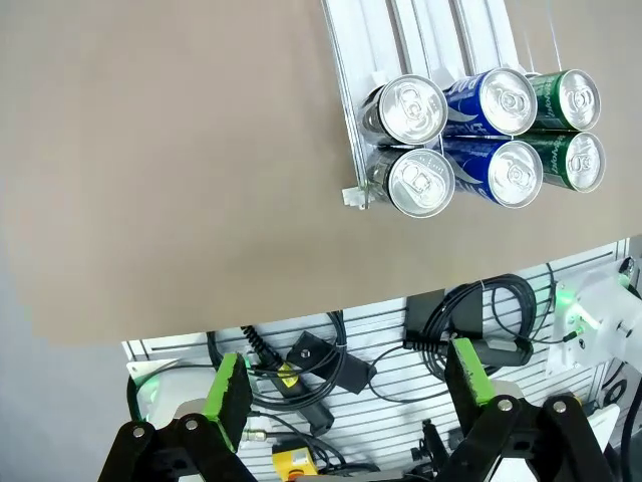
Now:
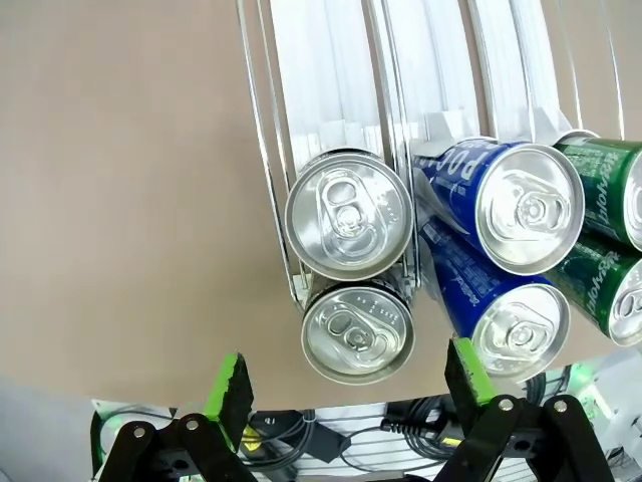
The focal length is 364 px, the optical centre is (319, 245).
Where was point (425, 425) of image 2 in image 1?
[441, 342]
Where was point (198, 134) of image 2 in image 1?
[272, 86]
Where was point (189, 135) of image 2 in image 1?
[264, 87]
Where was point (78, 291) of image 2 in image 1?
[152, 225]
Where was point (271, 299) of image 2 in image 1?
[328, 209]
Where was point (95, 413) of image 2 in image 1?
[130, 378]
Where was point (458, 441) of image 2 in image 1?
hidden
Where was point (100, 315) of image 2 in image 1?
[174, 245]
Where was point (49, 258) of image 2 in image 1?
[123, 199]
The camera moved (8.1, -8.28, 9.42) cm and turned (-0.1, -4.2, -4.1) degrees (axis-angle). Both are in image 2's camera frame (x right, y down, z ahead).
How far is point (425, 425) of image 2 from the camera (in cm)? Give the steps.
Match in image 1: (441, 342)
Lens distortion: too large to triangulate
Estimated depth ≈ 47.2 cm
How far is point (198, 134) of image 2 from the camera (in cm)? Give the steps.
Match in image 1: (272, 86)
Lens distortion: too large to triangulate
Estimated depth ≈ 25.9 cm
